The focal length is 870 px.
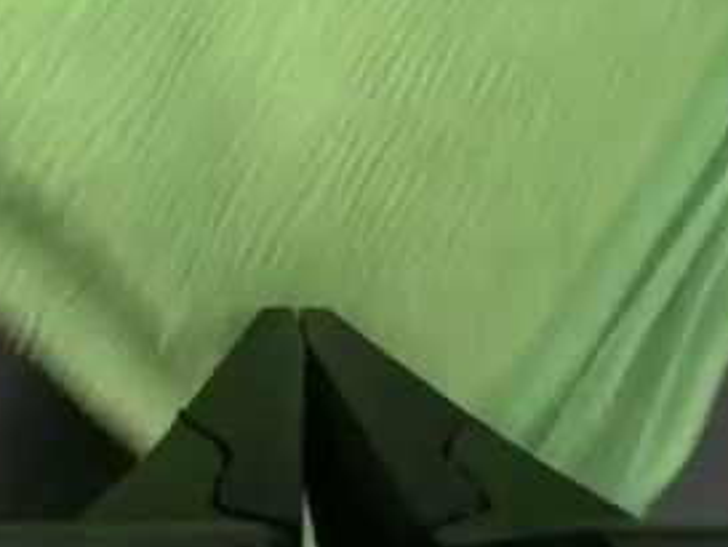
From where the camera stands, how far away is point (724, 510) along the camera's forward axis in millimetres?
158

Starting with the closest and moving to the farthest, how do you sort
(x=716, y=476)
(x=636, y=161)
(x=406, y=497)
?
(x=406, y=497), (x=636, y=161), (x=716, y=476)

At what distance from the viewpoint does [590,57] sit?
0.432 feet

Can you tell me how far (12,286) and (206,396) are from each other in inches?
1.92

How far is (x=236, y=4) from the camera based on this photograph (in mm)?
117

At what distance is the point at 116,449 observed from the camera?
124 millimetres

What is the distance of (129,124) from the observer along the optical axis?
11.1cm

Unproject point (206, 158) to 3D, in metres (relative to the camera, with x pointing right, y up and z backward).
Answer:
(-0.021, 0.015, -0.114)

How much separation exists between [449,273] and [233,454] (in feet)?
0.203

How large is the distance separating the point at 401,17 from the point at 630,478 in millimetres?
79

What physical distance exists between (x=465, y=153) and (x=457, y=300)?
21 millimetres

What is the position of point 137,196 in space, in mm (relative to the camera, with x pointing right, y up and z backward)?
(-30, 10, -112)

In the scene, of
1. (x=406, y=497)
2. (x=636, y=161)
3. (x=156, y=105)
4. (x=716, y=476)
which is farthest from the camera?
(x=716, y=476)

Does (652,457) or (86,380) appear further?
(652,457)

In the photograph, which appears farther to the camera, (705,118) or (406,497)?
(705,118)

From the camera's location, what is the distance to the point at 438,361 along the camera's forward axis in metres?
0.124

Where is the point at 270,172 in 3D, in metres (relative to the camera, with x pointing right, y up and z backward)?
(-0.013, 0.014, -0.117)

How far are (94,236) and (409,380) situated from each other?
0.049m

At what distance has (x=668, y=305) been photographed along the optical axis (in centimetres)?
14.0

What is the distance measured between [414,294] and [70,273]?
0.155 feet

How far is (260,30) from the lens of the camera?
0.385 ft

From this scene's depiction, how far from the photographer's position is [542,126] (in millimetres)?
129

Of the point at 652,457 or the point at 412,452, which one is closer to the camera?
the point at 412,452
